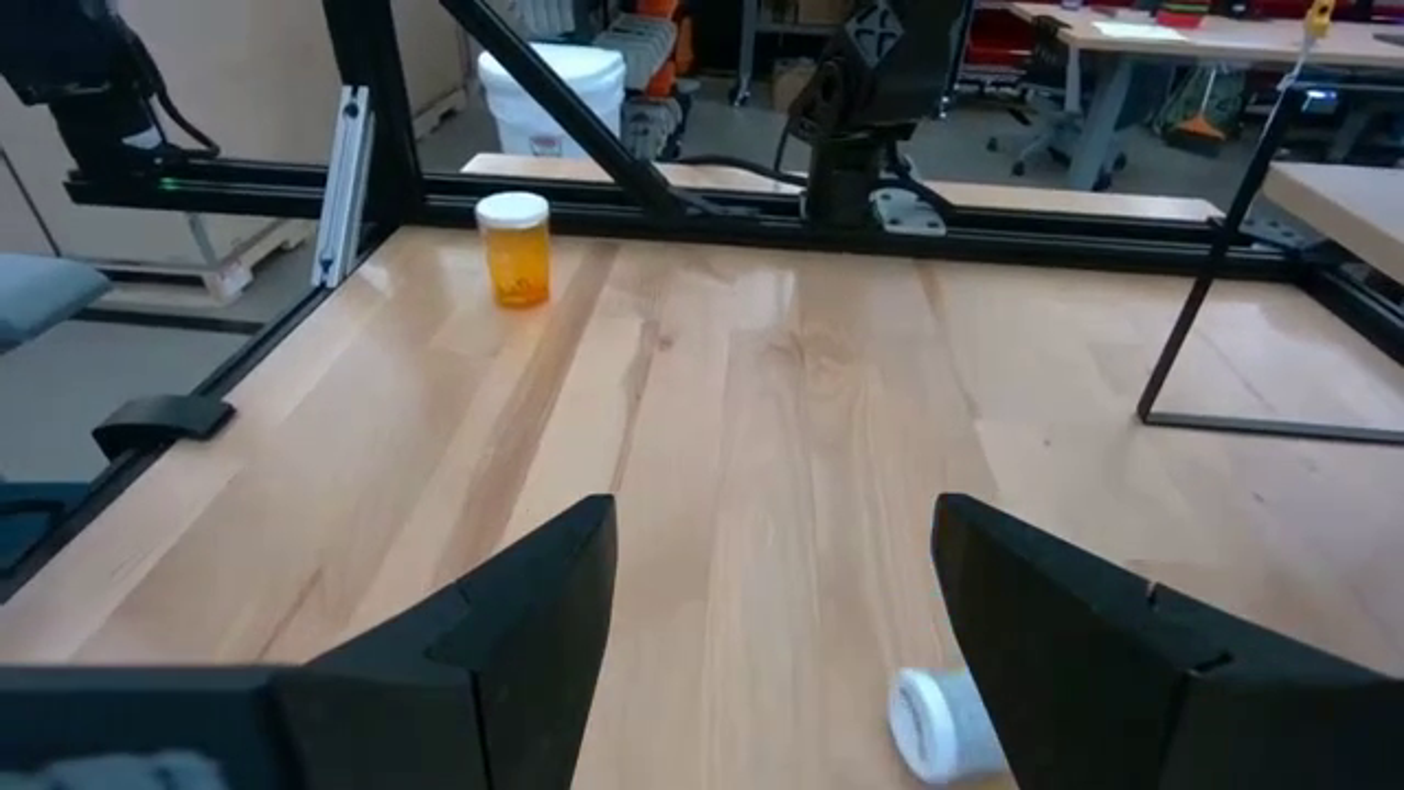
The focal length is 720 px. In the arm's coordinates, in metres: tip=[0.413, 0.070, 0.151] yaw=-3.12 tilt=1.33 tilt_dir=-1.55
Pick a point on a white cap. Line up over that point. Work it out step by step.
White cap: pixel (510, 209)
Spot straight below the gripper: below the picture
Error right in the picture ≈ -0.136 m
Error up in the picture ≈ 0.361 m
Picture right, in the arm's axes = (cos(yaw), sin(yaw)) = (cos(-3.12), sin(-3.12)) = (-1.000, -0.022)
Picture up, in the arm's axes = (-sin(yaw), cos(yaw)) = (0.022, -1.000)
Move = error right · picture right + error up · picture up = -0.136 · (-1.000, -0.022) + 0.361 · (0.022, -1.000) = (0.144, -0.358) m
Goal = tip + move = (0.413, 0.070) + (0.144, -0.358) = (0.557, -0.288) m
Length of the move = √(0.144² + (-0.358)²) = 0.386 m
Lined up to begin with (within 0.02 m)? 0.386 ≥ 0.02, so no
